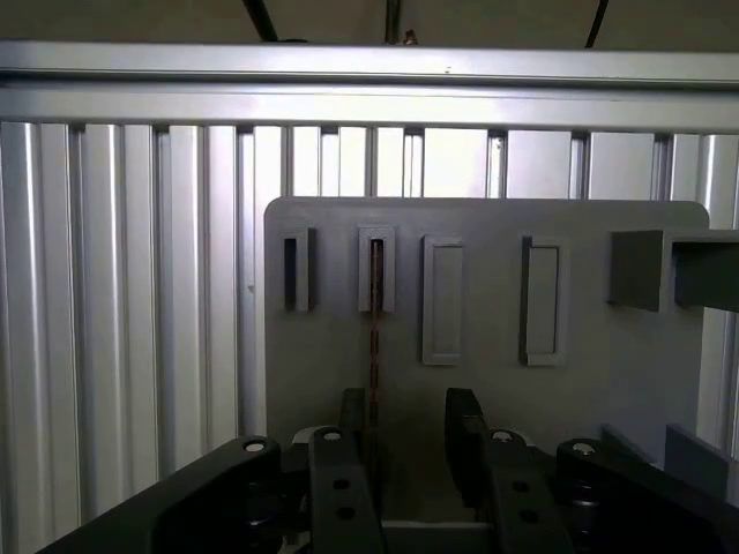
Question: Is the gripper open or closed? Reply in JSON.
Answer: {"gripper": "open"}

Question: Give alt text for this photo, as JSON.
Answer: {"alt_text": "Black robot gripper over a grey plate with raised slots, on a ridged silver metal surface"}

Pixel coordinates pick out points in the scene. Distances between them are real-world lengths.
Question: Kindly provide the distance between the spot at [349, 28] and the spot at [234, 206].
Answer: 92 cm

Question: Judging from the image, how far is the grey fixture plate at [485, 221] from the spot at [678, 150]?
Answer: 10 cm

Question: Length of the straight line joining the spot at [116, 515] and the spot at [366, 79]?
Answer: 19 cm

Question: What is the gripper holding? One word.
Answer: Nothing

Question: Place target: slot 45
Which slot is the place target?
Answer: Slot 45

